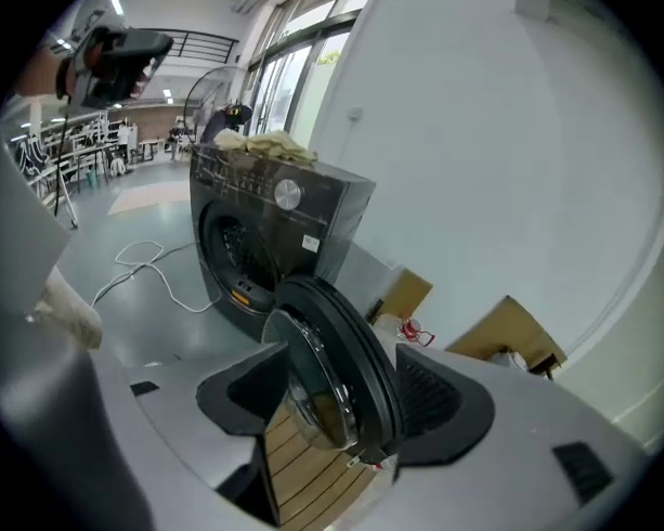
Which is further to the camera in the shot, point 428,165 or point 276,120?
point 276,120

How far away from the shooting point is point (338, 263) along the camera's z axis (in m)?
0.777

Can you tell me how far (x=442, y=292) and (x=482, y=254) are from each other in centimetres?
31.7

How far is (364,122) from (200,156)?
1009 mm

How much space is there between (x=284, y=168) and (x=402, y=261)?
0.892 m

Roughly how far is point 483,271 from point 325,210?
0.897m

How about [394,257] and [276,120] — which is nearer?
[394,257]

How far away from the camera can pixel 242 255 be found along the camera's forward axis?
661 millimetres

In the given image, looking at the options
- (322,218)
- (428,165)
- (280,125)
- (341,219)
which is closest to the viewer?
(322,218)

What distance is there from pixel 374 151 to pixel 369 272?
778 millimetres

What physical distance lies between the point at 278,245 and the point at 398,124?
3.290ft

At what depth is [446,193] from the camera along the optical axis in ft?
2.331

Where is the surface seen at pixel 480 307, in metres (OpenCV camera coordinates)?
(0.837, 0.241, 0.717)

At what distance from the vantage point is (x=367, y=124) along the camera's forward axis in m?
0.867

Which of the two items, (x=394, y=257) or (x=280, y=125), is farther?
(x=280, y=125)

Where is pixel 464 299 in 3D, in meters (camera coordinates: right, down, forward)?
(0.760, 0.201, 0.778)

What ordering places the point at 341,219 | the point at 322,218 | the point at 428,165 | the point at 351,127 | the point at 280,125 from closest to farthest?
1. the point at 322,218
2. the point at 341,219
3. the point at 428,165
4. the point at 351,127
5. the point at 280,125

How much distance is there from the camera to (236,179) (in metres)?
0.364

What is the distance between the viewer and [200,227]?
0.552m

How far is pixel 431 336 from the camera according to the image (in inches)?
25.20

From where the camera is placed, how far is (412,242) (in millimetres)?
917

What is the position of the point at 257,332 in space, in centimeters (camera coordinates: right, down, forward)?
(-35.8, 31.8, 72.0)

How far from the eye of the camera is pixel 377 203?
1002 mm
